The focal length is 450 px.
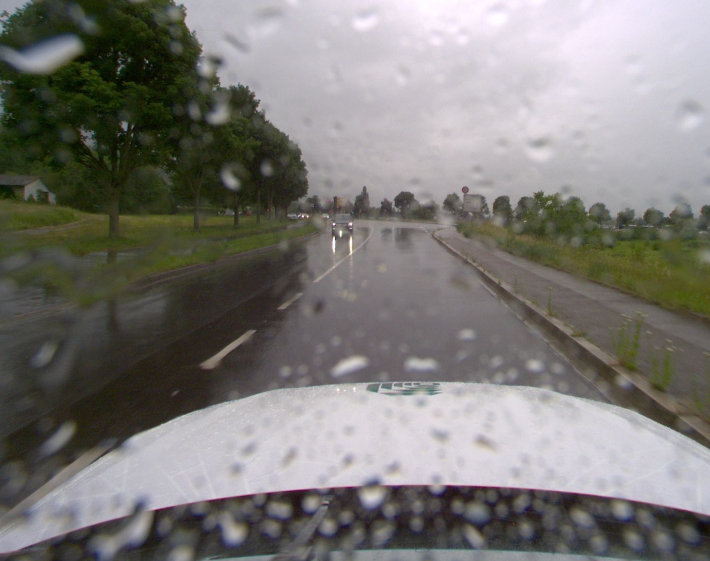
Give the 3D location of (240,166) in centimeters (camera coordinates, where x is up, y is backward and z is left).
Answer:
(839, -3343, 828)

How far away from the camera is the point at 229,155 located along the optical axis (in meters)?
29.2

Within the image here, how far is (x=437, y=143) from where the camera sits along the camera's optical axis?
122 ft

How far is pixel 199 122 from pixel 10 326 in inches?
556

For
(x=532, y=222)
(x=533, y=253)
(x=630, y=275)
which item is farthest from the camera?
(x=532, y=222)

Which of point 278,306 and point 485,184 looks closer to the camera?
point 278,306

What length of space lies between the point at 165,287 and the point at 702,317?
37.4 feet

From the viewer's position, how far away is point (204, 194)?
1411 inches

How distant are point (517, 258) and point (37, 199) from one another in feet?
268

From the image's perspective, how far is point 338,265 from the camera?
1448 cm

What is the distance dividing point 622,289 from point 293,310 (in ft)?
18.9

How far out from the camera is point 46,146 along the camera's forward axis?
19117mm

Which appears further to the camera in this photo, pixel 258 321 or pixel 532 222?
pixel 532 222

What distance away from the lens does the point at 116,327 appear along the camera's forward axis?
70.1ft

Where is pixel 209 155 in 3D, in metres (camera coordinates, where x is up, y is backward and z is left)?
(8.12, -29.66, 9.35)

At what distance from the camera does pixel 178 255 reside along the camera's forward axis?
15542 millimetres

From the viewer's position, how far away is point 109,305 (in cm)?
1068

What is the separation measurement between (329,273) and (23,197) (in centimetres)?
7968

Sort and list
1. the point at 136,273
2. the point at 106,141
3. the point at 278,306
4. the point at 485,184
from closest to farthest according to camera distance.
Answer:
the point at 278,306 < the point at 136,273 < the point at 106,141 < the point at 485,184

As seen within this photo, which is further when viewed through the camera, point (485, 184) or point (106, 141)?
point (485, 184)

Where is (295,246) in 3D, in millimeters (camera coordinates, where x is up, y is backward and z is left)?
(2124, -27610, 3423)

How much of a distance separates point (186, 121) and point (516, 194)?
26804 millimetres

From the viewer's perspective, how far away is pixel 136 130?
20466mm
